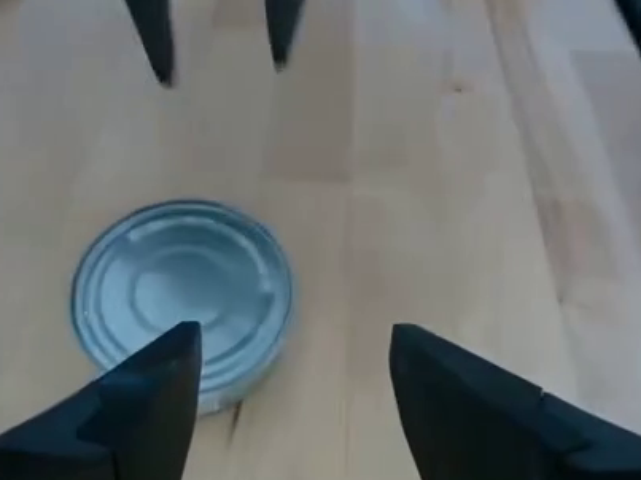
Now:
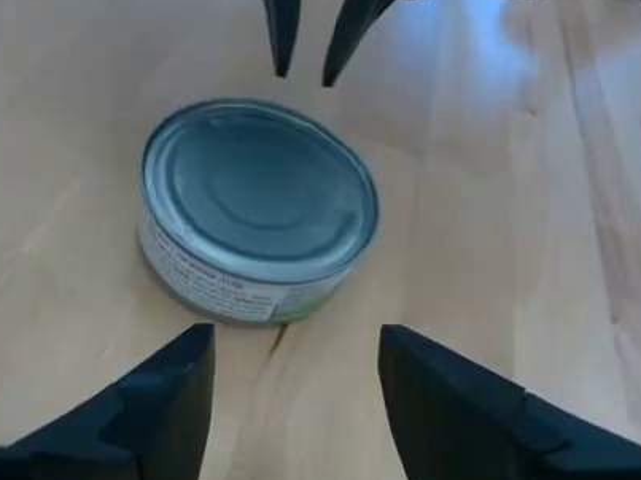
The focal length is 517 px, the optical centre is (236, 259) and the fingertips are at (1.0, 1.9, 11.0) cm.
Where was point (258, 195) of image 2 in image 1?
[180, 301]
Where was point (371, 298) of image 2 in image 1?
[316, 350]
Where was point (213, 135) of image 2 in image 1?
[132, 249]
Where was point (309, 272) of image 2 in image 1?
[239, 367]
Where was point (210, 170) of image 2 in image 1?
[133, 288]
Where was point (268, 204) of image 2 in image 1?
[190, 308]
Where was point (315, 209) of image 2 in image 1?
[234, 299]
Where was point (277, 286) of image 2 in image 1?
[213, 391]
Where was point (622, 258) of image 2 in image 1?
[566, 229]
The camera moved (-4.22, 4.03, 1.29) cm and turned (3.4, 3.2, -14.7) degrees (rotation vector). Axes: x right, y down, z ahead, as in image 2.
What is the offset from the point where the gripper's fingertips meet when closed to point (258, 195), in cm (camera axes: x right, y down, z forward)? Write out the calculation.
Same point in image 1: (180, 301)
Lens distortion: small
With the camera's turn undone = (180, 301) rotated by (-3.4, -3.2, 14.7) degrees = (138, 313)
Shift in x = 138 − 258 = -120 px
Pixels from centre = 138 − 236 = -98 px
Depth = (focal length × move right − pixels from centre × move ahead) / shift = (517 × (-4.22) − (-98) × 1.29) / (-120) = (-2181.74 − (-126.42)) / (-120) = -2055.32 / (-120) = 17.1 cm
Right of the camera = (x − centre x) × depth / focal length = (258 − 236) × 17.1 / 517 = 0.7 cm
Down from the camera = (y − centre y) × depth / focal length = (195 − 259) × 17.1 / 517 = -2.1 cm
From the fingertips = (right, down, depth) − fingertips = (0.7, -2.1, 17.1) − (1.0, 1.9, 11.0) = (-0.3, -4.0, 6.1) cm
Between the fingers? no
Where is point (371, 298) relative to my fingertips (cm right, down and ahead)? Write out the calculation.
Same point in image 1: (316, 350)
Lens distortion: small
With the camera's turn undone = (316, 350) rotated by (-3.4, -3.2, 14.7) degrees = (258, 395)
Shift in x = 258 − 371 = -113 px
Pixels from centre = 258 − 236 = 22 px
Depth = (focal length × move right − pixels from centre × move ahead) / shift = (517 × (-4.22) − 22 × 1.29) / (-113) = (-2181.74 − 28.38) / (-113) = -2210.12 / (-113) = 19.6 cm
Right of the camera = (x − centre x) × depth / focal length = (371 − 236) × 19.6 / 517 = 5.1 cm
Down from the camera = (y − centre y) × depth / focal length = (298 − 259) × 19.6 / 517 = 1.5 cm
From the fingertips = (right, down, depth) − fingertips = (5.1, 1.5, 19.6) − (1.0, 1.9, 11.0) = (4.1, -0.4, 8.6) cm
Between the fingers? no
